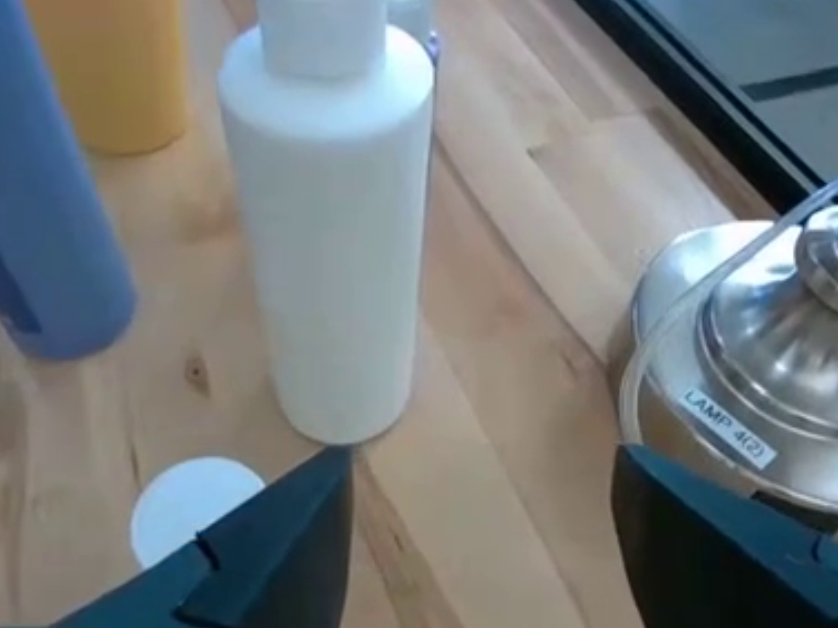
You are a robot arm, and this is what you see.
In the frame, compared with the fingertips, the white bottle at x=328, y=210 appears higher.
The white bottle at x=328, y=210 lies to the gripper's left.
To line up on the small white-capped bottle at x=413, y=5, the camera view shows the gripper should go up.
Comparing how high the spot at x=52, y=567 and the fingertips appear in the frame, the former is lower.
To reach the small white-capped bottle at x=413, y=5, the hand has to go left.
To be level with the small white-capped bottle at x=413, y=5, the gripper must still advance 0.19 meters.
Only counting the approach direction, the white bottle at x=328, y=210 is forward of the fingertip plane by 0.07 meters.
